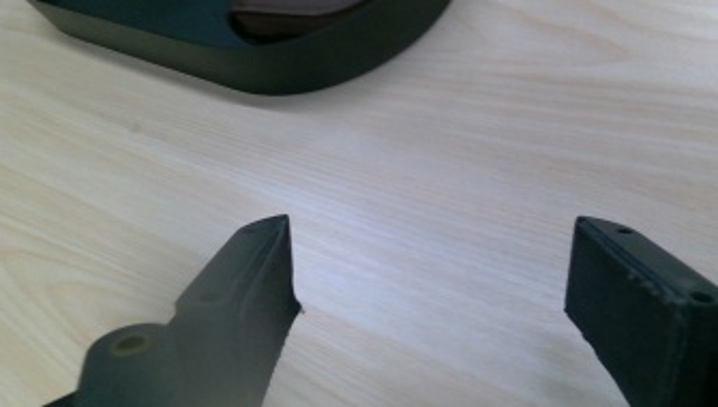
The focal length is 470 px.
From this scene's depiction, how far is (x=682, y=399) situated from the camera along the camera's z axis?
66mm

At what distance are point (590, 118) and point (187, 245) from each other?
16.2 cm

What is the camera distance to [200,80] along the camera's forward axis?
0.239 meters

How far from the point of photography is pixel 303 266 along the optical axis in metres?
0.171

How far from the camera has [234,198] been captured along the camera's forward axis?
19.6 cm

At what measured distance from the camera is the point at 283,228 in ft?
0.339

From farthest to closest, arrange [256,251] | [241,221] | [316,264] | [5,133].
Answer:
1. [5,133]
2. [241,221]
3. [316,264]
4. [256,251]

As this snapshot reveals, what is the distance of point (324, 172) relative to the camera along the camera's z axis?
0.188m

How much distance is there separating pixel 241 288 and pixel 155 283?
0.419 ft

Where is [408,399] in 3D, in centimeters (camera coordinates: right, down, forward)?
(1.5, 6.0, 13.8)

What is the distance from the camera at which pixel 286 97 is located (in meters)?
0.214

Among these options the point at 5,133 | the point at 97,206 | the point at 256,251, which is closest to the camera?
the point at 256,251

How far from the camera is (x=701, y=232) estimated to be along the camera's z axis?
0.134m

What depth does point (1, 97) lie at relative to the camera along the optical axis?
0.943ft

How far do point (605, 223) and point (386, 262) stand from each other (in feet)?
0.271

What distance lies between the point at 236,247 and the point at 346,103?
0.402 feet

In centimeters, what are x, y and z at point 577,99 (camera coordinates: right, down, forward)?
(8.1, -3.8, 16.8)

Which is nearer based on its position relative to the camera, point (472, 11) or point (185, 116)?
point (472, 11)

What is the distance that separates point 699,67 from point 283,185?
0.526 feet

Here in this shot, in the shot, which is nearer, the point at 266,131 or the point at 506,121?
the point at 506,121

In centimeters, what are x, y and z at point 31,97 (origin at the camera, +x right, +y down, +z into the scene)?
(-18.6, -6.0, 27.8)

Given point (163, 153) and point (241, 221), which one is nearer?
point (241, 221)
